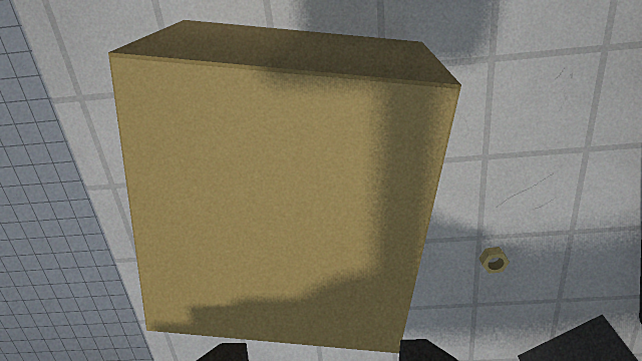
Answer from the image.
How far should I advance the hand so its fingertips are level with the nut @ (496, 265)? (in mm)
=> ~65mm
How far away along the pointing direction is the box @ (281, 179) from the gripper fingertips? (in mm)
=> ~15mm
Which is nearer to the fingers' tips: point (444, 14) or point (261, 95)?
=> point (261, 95)
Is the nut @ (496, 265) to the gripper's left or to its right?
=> right
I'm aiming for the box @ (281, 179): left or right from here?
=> left
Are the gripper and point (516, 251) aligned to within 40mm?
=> no
